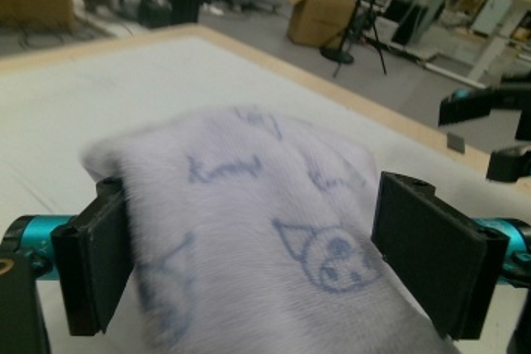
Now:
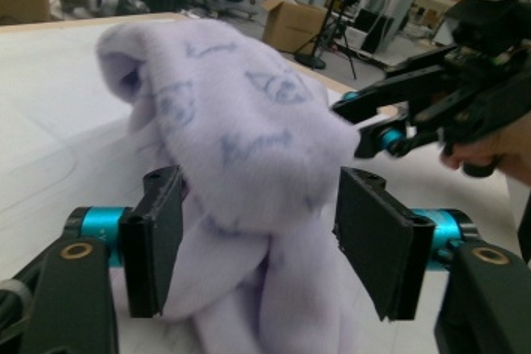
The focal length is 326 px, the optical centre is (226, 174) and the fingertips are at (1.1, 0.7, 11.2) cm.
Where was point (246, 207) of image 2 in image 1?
out of view
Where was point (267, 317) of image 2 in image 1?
out of view
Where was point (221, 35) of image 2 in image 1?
[240, 140]
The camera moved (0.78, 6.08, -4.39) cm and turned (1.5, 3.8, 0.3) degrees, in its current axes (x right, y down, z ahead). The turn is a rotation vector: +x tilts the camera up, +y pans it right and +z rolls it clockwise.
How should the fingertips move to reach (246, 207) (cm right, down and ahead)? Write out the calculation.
Match in image 1: out of view, so can't triangulate
Estimated depth ≈ 12.8 cm
Right of the camera = (x - centre x) * depth / focal length = (246 - 226) * 12.8 / 326 = 0.8 cm
Down from the camera = (y - centre y) * depth / focal length = (207 - 174) * 12.8 / 326 = 1.3 cm
Offset = (right, down, depth) - fingertips = (0.8, 1.3, 12.8) - (1.1, 0.7, 11.2) = (-0.3, 0.6, 1.6) cm
Would the fingertips close on that exact spot? maybe
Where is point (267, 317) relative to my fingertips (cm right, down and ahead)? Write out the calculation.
Match in image 1: out of view, so can't triangulate
Estimated depth ≈ 13.5 cm
Right of the camera = (x - centre x) * depth / focal length = (267 - 226) * 13.5 / 326 = 1.7 cm
Down from the camera = (y - centre y) * depth / focal length = (317 - 174) * 13.5 / 326 = 5.9 cm
Offset = (right, down, depth) - fingertips = (1.7, 5.9, 13.5) - (1.1, 0.7, 11.2) = (0.6, 5.2, 2.3) cm
Would the fingertips close on that exact spot? no
